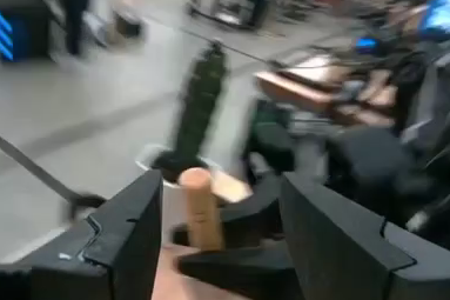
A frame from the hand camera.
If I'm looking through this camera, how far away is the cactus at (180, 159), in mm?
653
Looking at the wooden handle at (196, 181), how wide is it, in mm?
17
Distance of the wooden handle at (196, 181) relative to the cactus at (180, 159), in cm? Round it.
45
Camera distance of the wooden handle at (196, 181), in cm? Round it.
20
